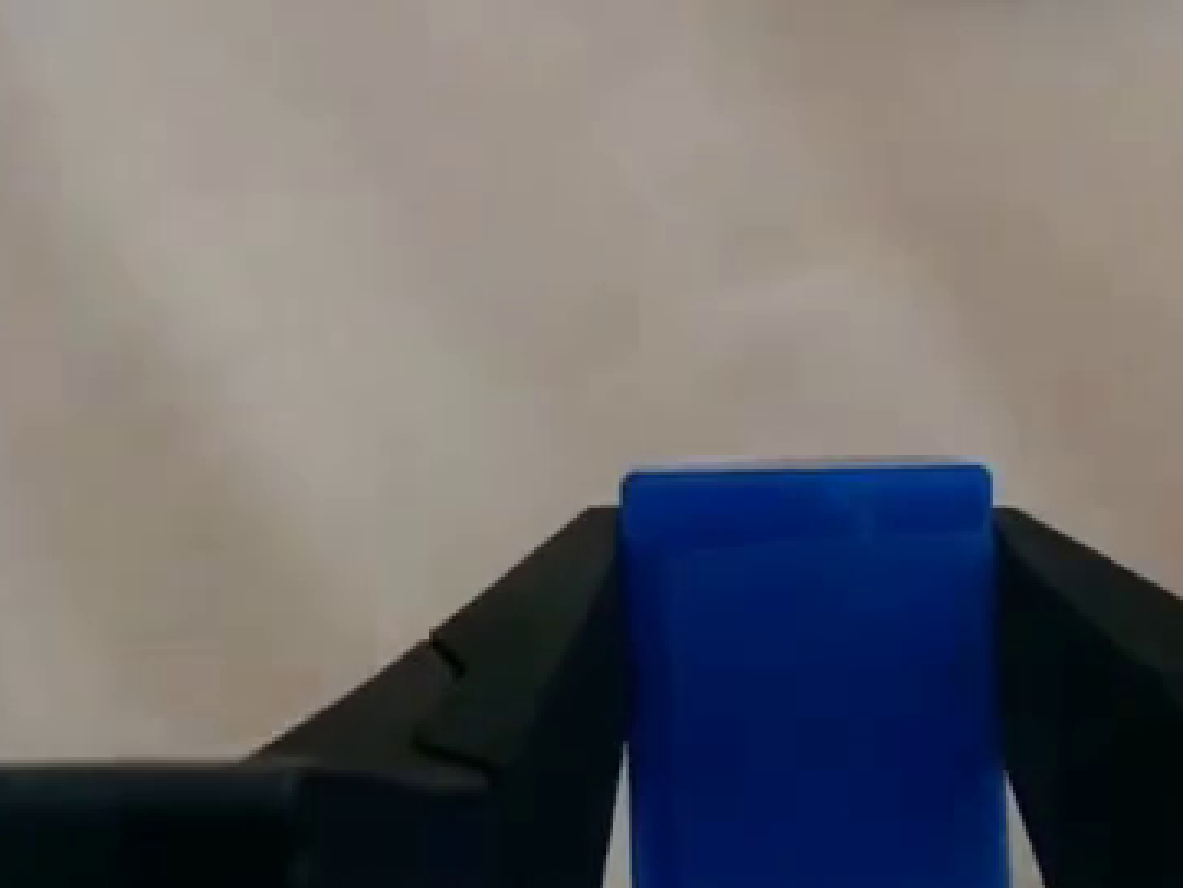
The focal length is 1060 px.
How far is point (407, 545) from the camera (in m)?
0.222
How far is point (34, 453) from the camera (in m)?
0.214
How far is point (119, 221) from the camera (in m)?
0.224
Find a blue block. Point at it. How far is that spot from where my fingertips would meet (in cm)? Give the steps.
Where the fingertips would meet: pixel (799, 548), depth ≈ 10.9 cm
Blue block: pixel (811, 575), depth ≈ 9.3 cm
Ahead = object depth - fingertip depth = 9.3 - 10.9 = -1.6 cm
Right of the fingertips ≈ -0.1 cm
Down from the fingertips ≈ 0.0 cm
Total distance = √(ahead² + right² + down²) = √((-1.6)² + (-0.1)² + 0.0²) = 1.6 cm
